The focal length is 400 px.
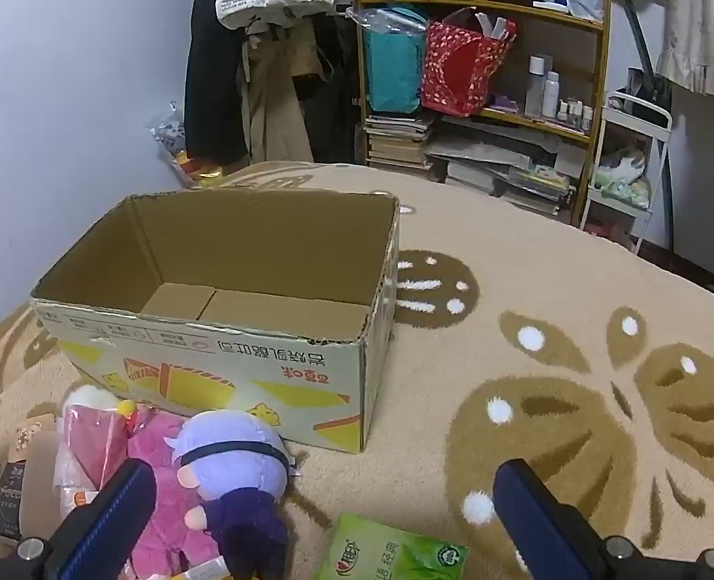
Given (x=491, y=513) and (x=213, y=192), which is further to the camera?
(x=213, y=192)

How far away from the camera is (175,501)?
18.6cm

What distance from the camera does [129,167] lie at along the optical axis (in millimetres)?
1141

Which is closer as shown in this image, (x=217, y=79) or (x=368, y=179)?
(x=368, y=179)

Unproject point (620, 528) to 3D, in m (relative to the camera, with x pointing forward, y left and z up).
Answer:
(0.191, -0.182, -0.149)

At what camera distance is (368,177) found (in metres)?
0.61

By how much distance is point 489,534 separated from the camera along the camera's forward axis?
203 millimetres

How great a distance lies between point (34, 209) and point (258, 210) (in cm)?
106.7

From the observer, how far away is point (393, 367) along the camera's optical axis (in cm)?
30.6

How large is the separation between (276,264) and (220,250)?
0.175 feet

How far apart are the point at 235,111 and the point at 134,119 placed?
0.34 metres

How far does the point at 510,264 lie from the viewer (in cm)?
41.4

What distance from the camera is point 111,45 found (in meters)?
0.91

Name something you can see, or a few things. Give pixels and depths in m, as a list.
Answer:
- purple-haired doll (235,475): 0.187 m
- cardboard box (222,364): 0.210 m

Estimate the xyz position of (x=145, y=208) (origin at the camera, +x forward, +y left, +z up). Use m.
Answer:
(0.325, 0.188, 0.080)

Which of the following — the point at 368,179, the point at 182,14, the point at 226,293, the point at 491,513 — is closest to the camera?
the point at 491,513

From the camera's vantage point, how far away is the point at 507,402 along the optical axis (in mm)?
277

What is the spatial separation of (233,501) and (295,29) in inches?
49.02
